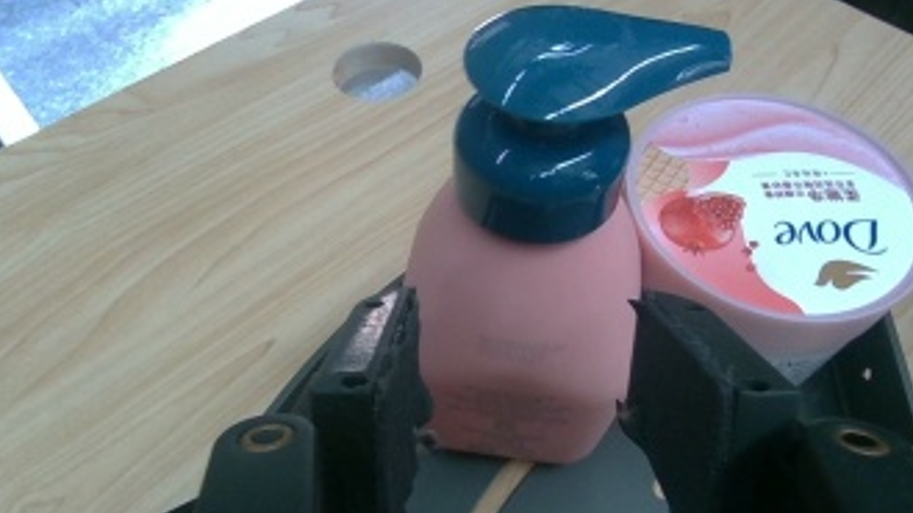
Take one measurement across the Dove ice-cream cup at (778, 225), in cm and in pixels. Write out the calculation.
Physical span ≈ 9.1 cm
Opposite edges: (643, 139), (895, 300)
Apparent span = √((895 - 643)² + (300 - 139)²) = 299 px
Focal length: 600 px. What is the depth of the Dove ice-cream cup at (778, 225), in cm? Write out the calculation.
Distance from the camera = focal length × physical span / apparent span = 600 × 9.1 / 299 = 18.3 cm
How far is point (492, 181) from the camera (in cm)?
12.3
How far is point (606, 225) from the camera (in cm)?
13.5
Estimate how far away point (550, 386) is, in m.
0.15
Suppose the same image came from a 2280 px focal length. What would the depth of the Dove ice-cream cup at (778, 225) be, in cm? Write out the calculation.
Distance from the camera = focal length × physical span / apparent span = 2280 × 9.1 / 299 = 69.4 cm
